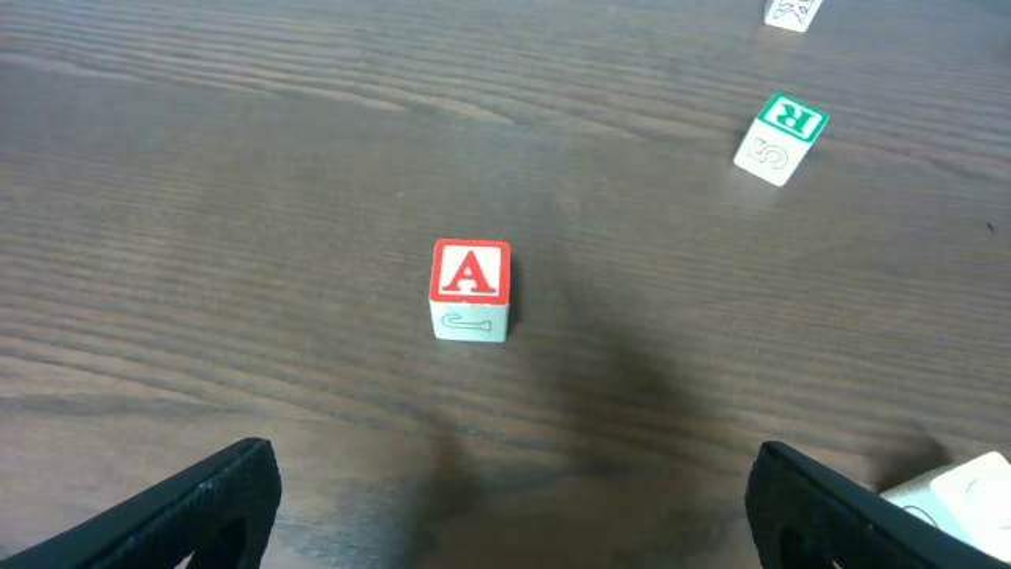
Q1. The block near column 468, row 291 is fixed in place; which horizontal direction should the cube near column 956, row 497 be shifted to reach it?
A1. left

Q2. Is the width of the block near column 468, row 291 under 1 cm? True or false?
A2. False.

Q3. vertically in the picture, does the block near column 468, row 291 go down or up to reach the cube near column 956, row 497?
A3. down

